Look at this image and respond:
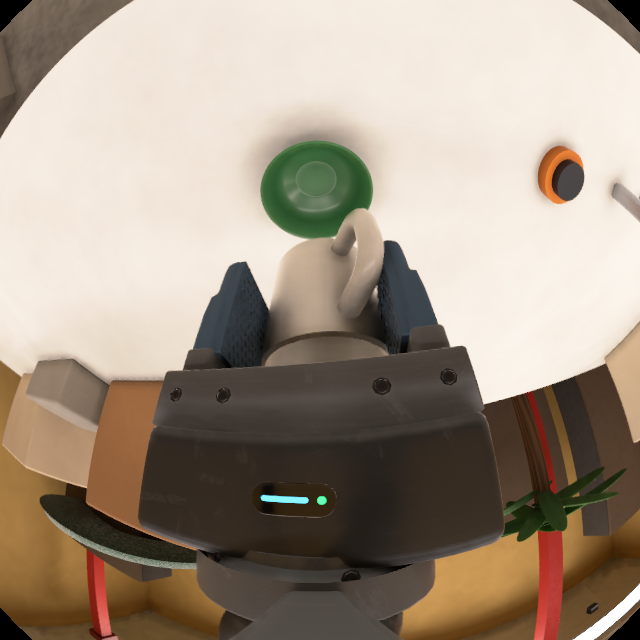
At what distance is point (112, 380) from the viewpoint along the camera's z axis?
64.8 centimetres

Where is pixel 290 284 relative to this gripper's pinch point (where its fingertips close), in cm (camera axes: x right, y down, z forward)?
(-1.4, 0.2, 0.5)

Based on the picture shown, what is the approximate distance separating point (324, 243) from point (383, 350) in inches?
2.84

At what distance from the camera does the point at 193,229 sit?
10.89 inches

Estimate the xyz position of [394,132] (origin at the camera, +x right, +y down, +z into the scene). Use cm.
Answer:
(7.2, -18.0, 19.7)

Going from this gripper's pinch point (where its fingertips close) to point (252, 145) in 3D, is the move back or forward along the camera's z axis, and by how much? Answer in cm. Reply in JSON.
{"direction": "forward", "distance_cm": 7.6}

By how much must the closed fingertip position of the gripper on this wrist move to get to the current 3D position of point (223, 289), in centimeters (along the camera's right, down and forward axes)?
(-4.0, 0.7, -2.2)

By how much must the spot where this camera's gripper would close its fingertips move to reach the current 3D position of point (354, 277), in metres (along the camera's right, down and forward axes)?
(0.015, 0.004, -0.030)

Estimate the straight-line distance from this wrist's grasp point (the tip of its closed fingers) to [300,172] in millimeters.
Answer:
159

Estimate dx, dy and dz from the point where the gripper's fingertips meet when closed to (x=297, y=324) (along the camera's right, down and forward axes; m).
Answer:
(-0.008, 0.023, -0.016)

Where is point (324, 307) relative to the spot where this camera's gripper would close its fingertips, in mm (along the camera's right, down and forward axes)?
(4, 15, -13)

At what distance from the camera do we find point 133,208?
24.0 cm

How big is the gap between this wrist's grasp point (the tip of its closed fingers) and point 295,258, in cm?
2.6

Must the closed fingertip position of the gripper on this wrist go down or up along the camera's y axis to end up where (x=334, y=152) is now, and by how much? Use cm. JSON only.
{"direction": "up", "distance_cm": 13.2}

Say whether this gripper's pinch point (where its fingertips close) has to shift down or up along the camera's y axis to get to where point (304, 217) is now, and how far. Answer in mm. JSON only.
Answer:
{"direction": "up", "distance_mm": 85}

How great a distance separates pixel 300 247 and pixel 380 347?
77mm

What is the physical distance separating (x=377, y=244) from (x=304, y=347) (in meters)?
0.098

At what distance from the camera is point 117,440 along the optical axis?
50.5 centimetres

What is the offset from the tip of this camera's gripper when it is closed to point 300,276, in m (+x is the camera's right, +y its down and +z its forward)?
(-0.008, -0.002, 0.004)

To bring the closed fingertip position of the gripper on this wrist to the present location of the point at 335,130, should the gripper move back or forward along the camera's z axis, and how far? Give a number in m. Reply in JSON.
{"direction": "forward", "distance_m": 0.068}
